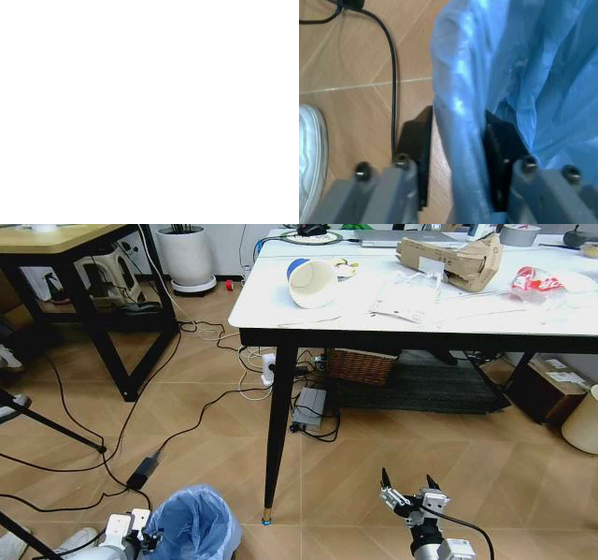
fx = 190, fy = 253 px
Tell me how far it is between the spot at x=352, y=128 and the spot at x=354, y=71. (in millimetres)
86 millimeters
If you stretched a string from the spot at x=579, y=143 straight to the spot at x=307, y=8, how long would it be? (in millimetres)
541 millimeters
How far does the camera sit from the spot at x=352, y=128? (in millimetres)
352 millimeters
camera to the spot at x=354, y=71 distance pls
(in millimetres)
372 millimeters
